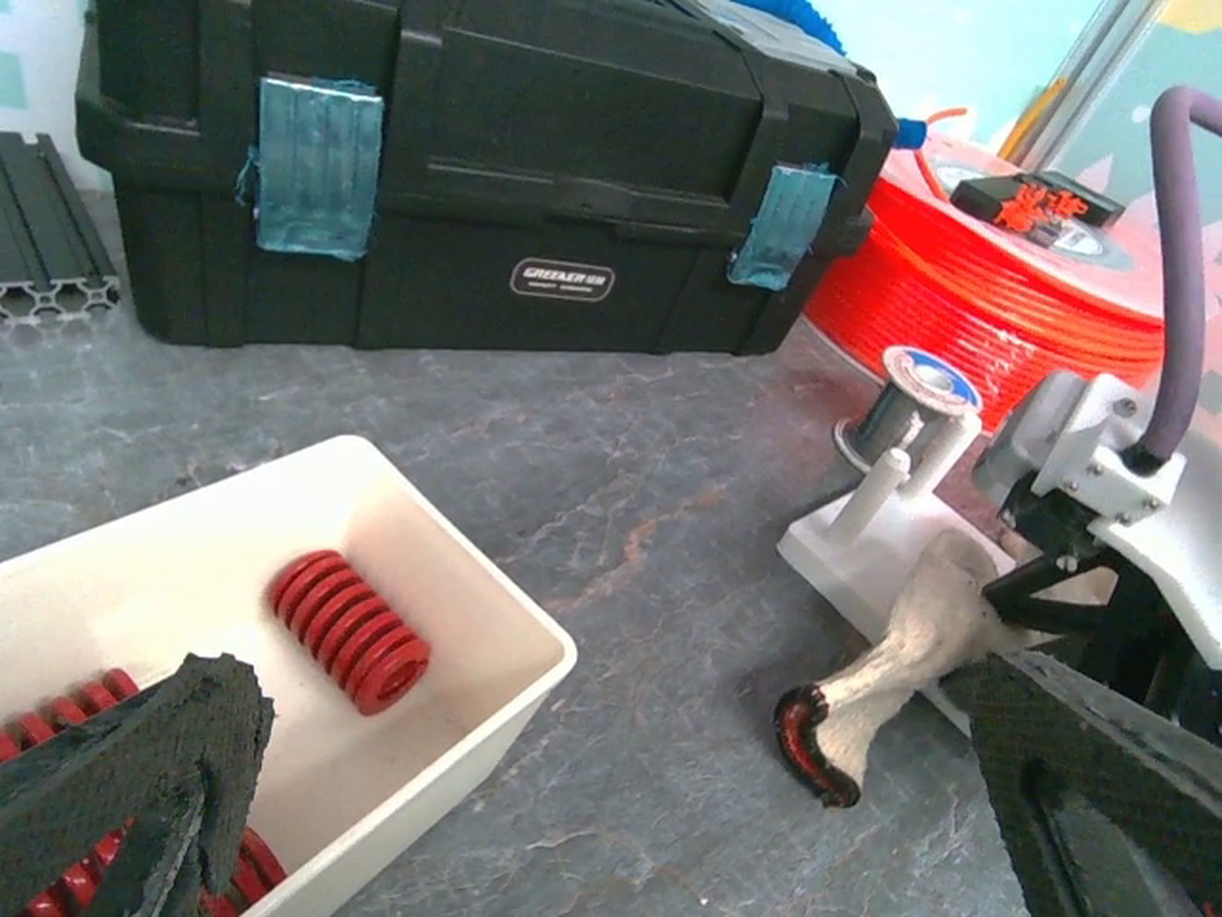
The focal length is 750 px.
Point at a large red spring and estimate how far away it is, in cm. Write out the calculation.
Position in the image: (371, 654)
Opposite edges: (287, 568), (407, 691)
Span in pixels = √((407 - 287)² + (691 - 568)²) = 172 px
Actual span ≈ 5.8 cm
Depth = focal length · actual span / span in pixels = 750 · 5.8 / 172 = 25.3 cm
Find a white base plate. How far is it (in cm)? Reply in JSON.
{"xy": [860, 574], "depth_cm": 36.8}
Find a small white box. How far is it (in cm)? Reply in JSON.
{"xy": [163, 583], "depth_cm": 21.9}
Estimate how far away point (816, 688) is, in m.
0.275
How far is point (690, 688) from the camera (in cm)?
30.2
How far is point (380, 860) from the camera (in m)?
0.206
